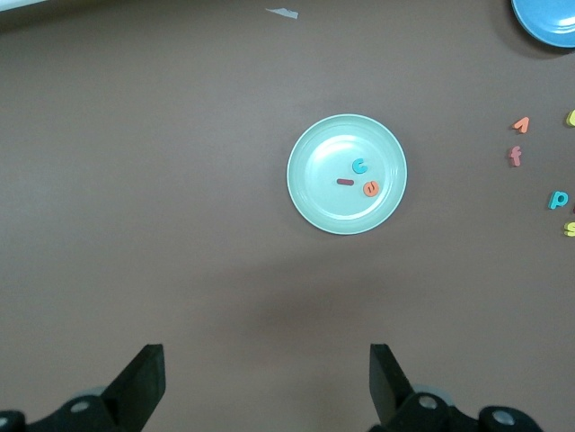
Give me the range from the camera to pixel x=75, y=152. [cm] I'd estimate 60.1 centimeters.
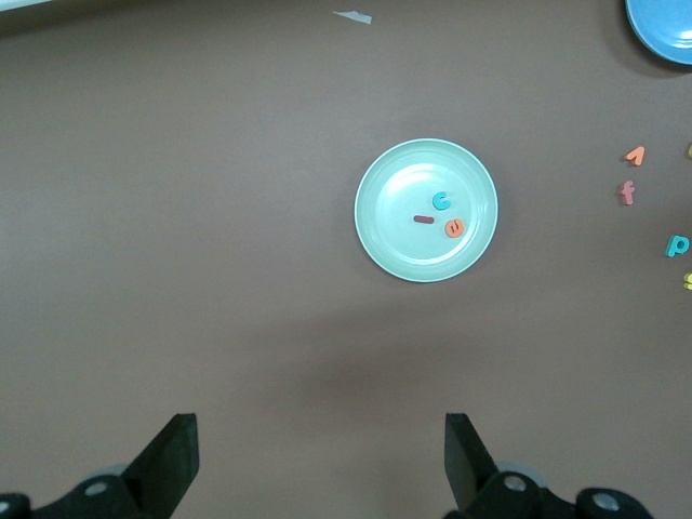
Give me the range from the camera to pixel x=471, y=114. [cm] I'd estimate 58.4 centimeters.
